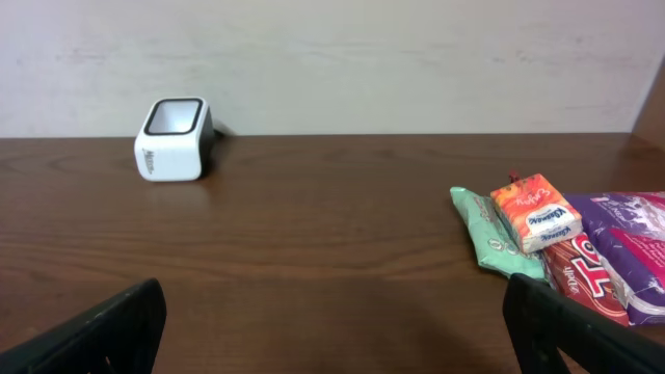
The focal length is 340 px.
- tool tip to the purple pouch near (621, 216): 34.9 cm
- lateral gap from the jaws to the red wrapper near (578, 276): 20.7 cm right
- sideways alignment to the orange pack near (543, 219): 19.4 cm right
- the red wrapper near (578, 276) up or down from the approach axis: down
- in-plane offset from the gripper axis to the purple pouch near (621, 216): 27.2 cm right, then 8.5 cm down
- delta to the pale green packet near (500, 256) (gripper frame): 15.7 cm right, then 11.7 cm down, then 18.5 cm forward
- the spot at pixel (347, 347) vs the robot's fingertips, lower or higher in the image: lower
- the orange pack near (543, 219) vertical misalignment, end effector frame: 8.4 cm down
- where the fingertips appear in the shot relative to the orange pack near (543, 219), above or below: below
